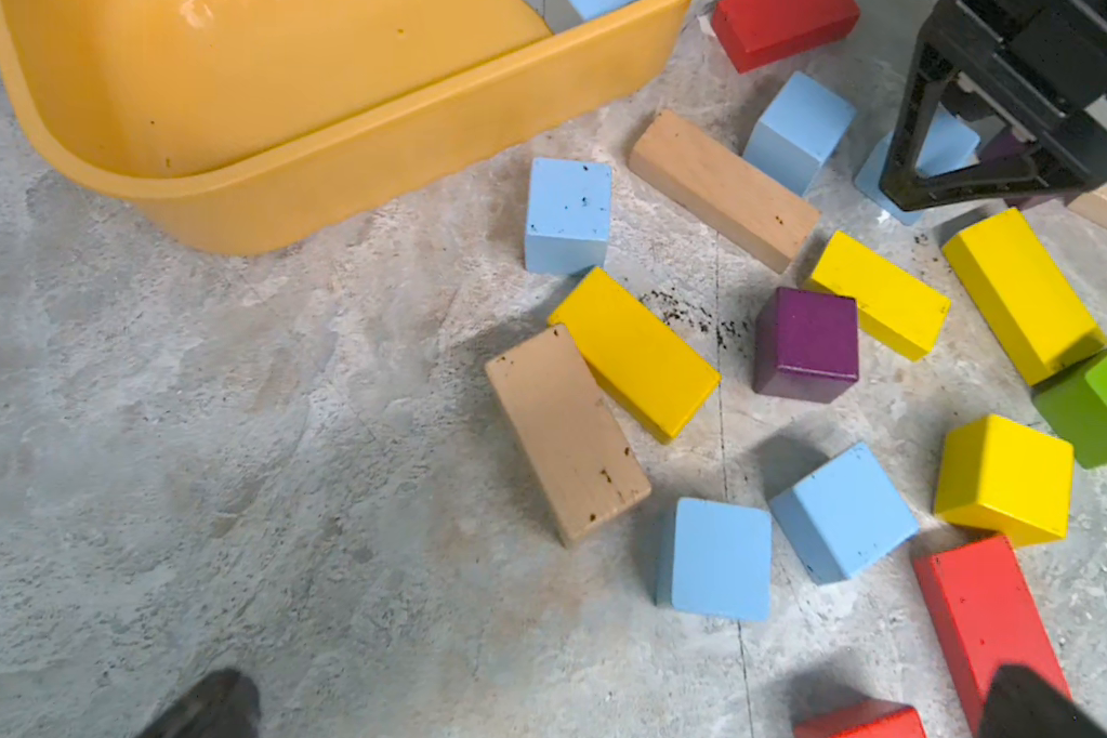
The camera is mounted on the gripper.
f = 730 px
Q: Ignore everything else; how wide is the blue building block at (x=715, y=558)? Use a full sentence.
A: A gripper closing on the blue building block at (x=715, y=558) needs an opening of about 3.3 cm.
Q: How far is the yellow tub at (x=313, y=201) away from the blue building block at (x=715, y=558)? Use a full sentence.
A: The distance separating the yellow tub at (x=313, y=201) and the blue building block at (x=715, y=558) is roughly 16.8 cm.
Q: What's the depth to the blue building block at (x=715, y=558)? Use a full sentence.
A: From the lens, the blue building block at (x=715, y=558) is about 21.7 cm away.
